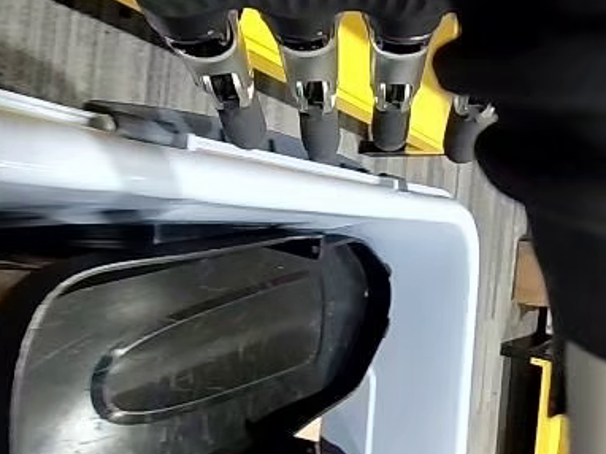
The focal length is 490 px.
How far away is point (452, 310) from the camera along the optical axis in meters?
0.40

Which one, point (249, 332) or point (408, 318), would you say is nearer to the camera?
point (249, 332)

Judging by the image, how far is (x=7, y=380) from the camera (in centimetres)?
17.7

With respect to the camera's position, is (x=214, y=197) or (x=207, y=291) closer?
(x=214, y=197)

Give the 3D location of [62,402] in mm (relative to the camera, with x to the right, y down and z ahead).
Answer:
(-106, 78, 226)

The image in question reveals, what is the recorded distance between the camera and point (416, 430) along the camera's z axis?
1.354ft

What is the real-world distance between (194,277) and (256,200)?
0.07 m

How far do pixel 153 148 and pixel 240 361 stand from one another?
0.549 feet

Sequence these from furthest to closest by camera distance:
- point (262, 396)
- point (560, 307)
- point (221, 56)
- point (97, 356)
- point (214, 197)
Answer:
point (262, 396), point (97, 356), point (214, 197), point (221, 56), point (560, 307)

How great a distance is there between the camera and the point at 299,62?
150 mm

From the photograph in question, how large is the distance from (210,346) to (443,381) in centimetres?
21.3

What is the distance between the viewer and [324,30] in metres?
0.14

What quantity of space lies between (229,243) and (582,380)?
20.2 cm

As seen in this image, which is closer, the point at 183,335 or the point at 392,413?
the point at 183,335

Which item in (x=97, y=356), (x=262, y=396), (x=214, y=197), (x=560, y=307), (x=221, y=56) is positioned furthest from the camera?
(x=262, y=396)

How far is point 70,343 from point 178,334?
58 millimetres

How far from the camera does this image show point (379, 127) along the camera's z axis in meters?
0.18

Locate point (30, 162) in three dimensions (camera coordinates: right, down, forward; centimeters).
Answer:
(-7.8, -1.8, 15.3)

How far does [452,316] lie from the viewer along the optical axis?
15.71 inches

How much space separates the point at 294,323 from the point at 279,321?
1.5 centimetres

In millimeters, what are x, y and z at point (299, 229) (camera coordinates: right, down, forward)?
(-2, 2, 301)

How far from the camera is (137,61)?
2.216 feet

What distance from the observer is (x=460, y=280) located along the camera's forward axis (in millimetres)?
394
